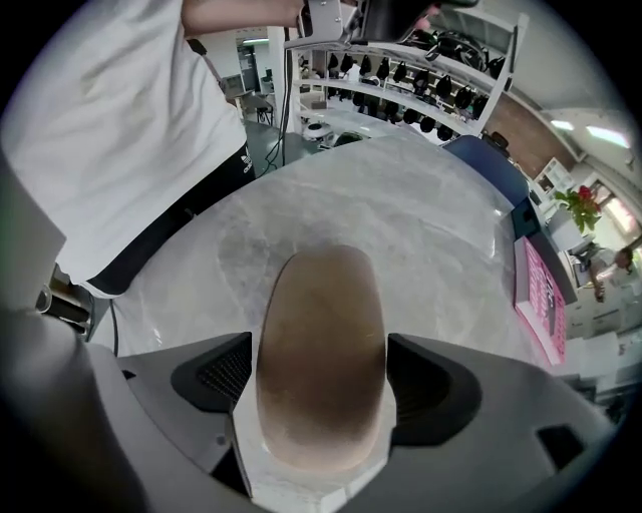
Along the viewing direction, how far away is pixel (268,194)? A rough figure will do.
Pixel (268,194) appears at a camera distance of 19 centimetres.
Find the distance between the table at (431,229) and the camera. A rough figure will do.
The photo places the table at (431,229) at a depth of 17 centimetres.
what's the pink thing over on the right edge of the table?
It looks like a flat pink box with a patterned top.
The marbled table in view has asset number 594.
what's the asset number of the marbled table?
Asset number 594
Give me the range from the camera to pixel (179,303). A rough figure will do.
The photo places pixel (179,303) at a depth of 13 centimetres.
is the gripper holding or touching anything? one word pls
Case
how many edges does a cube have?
12 edges
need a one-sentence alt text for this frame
A wrist-camera view of a gripper around a smooth brown oblong case on a grey marbled table, with a person in a white shirt standing at the left.
